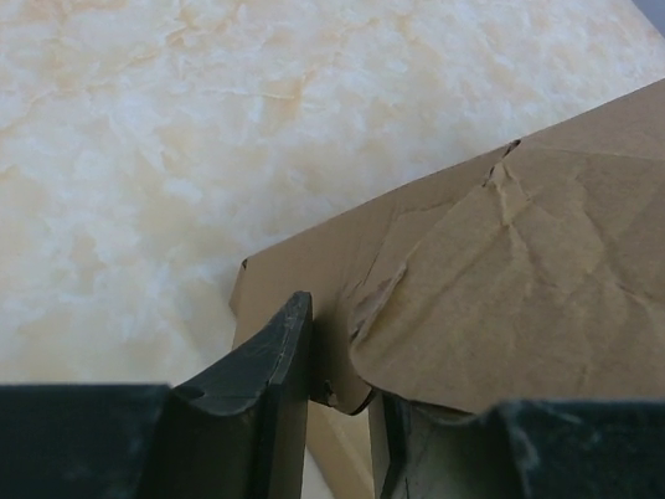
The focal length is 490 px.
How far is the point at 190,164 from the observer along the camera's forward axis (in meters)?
0.326

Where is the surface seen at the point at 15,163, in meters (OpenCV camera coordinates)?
(-0.190, -0.052, 0.288)

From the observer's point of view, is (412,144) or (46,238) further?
(412,144)

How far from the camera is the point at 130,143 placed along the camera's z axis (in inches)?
12.46

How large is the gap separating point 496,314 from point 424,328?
0.013 m

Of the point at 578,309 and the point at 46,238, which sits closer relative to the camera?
the point at 578,309

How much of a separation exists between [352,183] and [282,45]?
0.132 meters

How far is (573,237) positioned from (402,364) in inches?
1.61

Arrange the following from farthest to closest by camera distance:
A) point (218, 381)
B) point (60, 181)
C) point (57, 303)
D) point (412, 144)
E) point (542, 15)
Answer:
1. point (542, 15)
2. point (412, 144)
3. point (60, 181)
4. point (57, 303)
5. point (218, 381)

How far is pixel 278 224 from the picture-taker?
332 millimetres

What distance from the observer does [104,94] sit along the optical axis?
0.323 m

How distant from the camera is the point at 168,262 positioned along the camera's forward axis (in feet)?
0.972

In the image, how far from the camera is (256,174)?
0.340 metres

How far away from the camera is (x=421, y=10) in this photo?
46.9 cm

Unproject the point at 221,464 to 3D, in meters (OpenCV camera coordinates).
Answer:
(-0.011, 0.022, 0.049)

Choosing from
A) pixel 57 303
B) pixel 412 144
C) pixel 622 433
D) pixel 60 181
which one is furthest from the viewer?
pixel 412 144

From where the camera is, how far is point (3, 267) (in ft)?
0.870

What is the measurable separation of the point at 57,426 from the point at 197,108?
33.9 centimetres

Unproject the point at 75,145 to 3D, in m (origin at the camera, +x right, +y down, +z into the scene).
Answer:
(-0.163, -0.066, 0.304)

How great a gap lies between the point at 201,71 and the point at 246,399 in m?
0.334

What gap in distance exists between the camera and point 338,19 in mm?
425

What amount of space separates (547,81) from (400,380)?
1.645ft

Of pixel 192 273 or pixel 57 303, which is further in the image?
pixel 192 273
